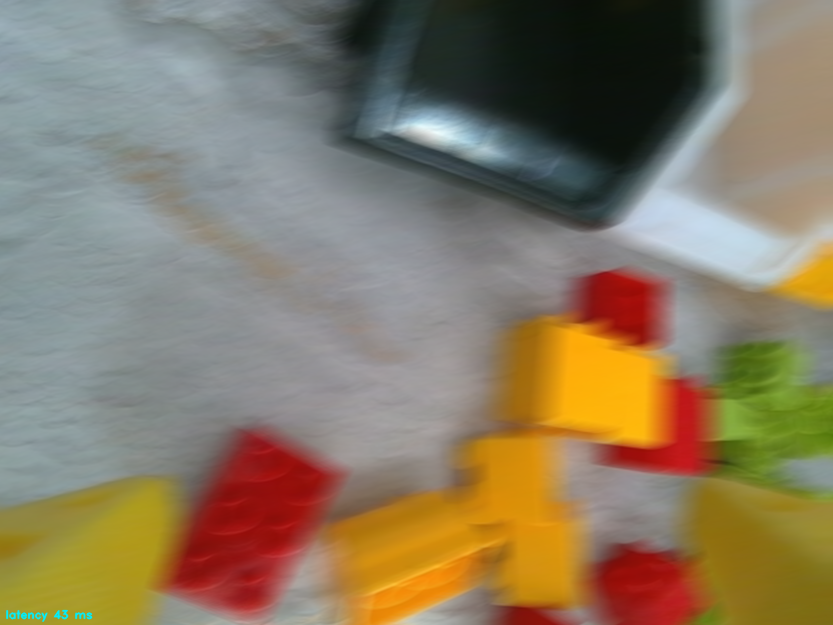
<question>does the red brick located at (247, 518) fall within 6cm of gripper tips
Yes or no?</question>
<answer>no</answer>
